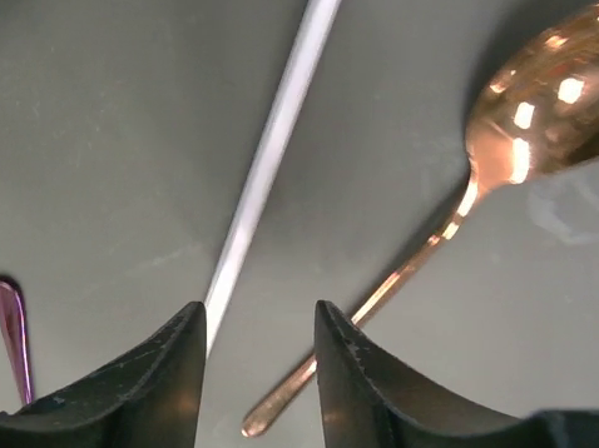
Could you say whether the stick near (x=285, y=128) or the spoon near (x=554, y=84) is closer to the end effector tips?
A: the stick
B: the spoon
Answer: A
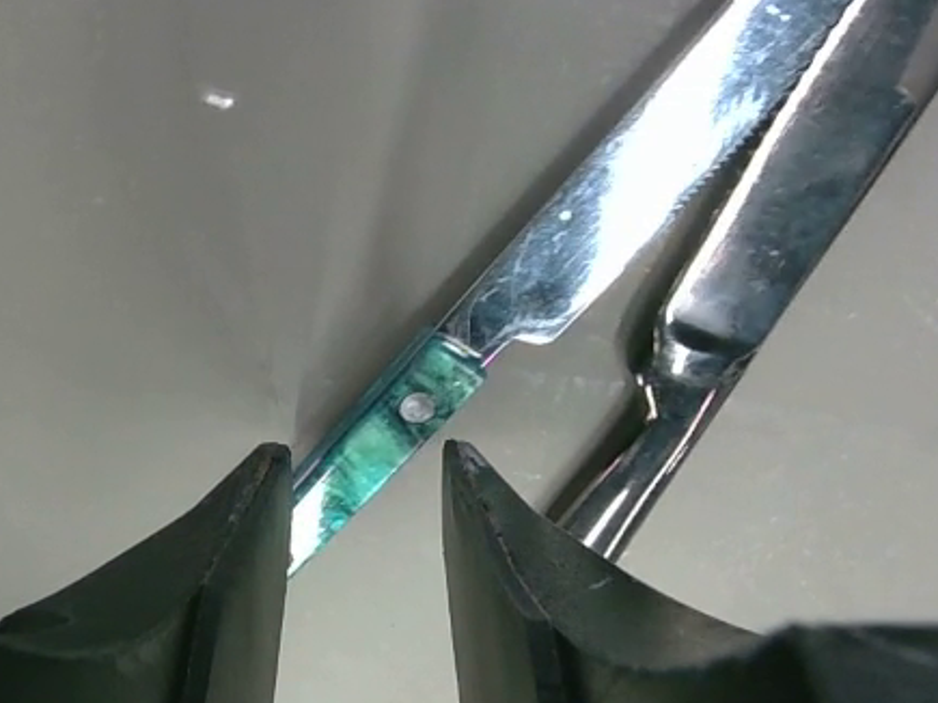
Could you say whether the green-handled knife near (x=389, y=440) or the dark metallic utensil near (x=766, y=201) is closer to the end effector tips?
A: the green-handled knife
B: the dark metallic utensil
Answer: A
